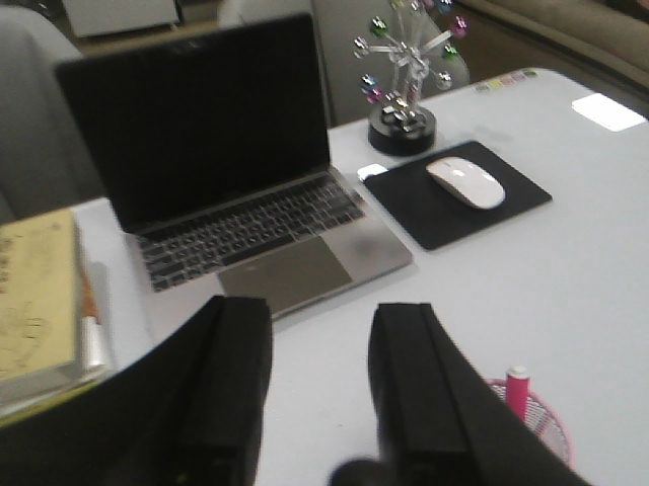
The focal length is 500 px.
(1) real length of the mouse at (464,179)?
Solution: 4.3 inches
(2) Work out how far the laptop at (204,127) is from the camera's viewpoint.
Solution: 24.1 inches
